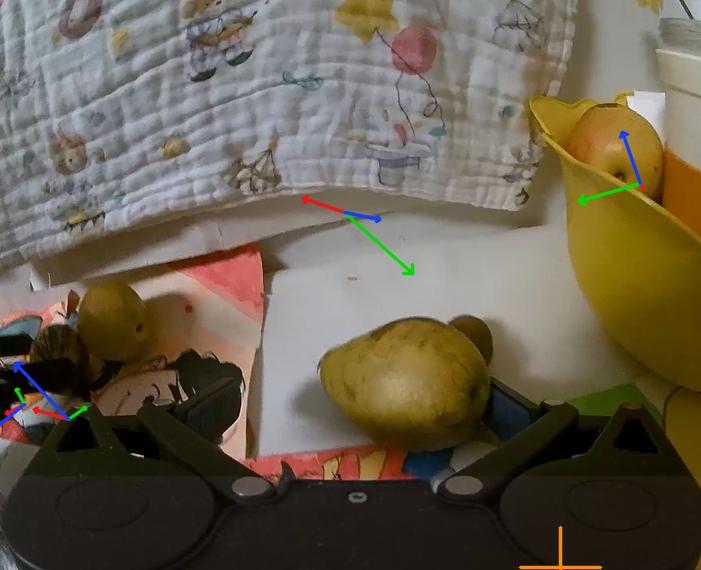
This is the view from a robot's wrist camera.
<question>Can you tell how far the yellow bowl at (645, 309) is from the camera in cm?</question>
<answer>11.3 centimeters</answer>
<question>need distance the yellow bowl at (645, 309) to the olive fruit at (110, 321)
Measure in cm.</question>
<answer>28.4 centimeters</answer>
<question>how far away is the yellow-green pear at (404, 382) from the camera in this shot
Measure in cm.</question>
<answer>11.8 centimeters</answer>
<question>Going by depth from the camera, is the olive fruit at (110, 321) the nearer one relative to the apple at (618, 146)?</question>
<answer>nope</answer>
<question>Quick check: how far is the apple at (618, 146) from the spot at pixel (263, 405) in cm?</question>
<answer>21.6 centimeters</answer>
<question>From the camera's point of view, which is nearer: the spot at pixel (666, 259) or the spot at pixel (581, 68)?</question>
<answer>the spot at pixel (666, 259)</answer>
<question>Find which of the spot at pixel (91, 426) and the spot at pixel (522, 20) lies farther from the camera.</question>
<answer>the spot at pixel (522, 20)</answer>
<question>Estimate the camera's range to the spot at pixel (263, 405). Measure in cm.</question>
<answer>17.8 centimeters</answer>
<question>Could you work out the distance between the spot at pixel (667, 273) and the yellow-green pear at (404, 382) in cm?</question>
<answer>10.4 centimeters</answer>
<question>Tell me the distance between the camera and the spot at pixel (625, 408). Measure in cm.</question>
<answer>7.2 centimeters</answer>
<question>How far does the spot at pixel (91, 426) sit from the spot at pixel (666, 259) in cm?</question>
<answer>17.5 centimeters</answer>
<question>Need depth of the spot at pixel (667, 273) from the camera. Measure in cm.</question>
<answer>9.1 centimeters</answer>
